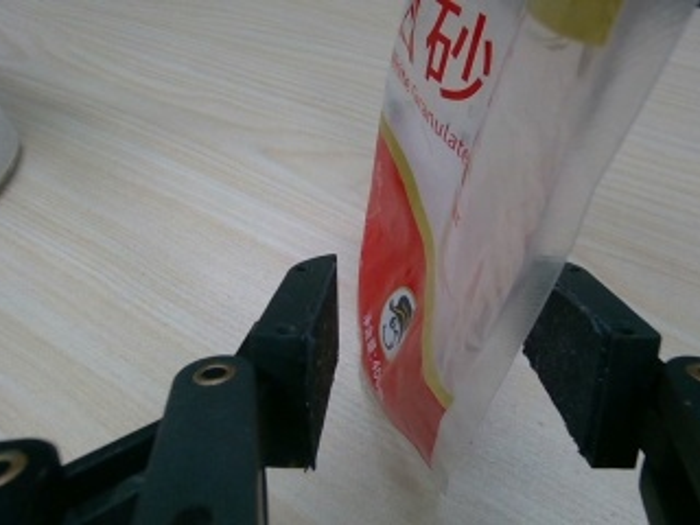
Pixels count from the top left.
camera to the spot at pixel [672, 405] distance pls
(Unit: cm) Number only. 6.1
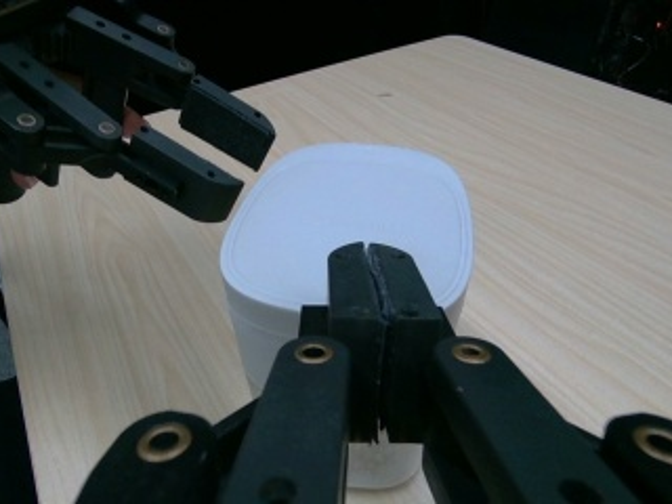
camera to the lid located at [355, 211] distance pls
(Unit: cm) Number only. 15.1
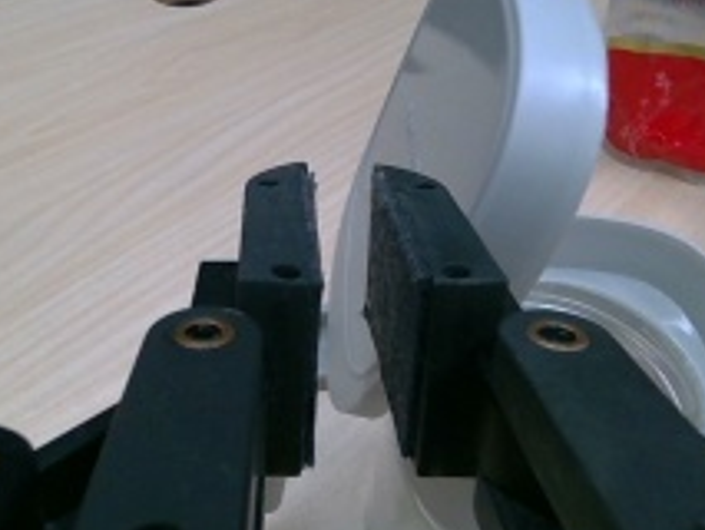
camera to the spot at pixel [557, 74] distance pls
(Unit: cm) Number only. 10.1
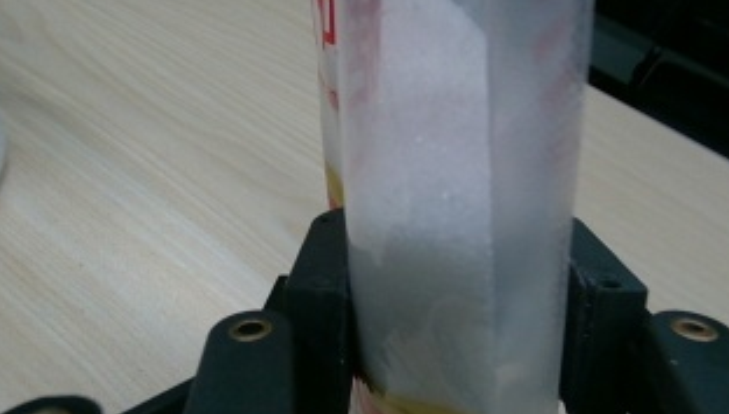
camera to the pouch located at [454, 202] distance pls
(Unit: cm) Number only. 6.3
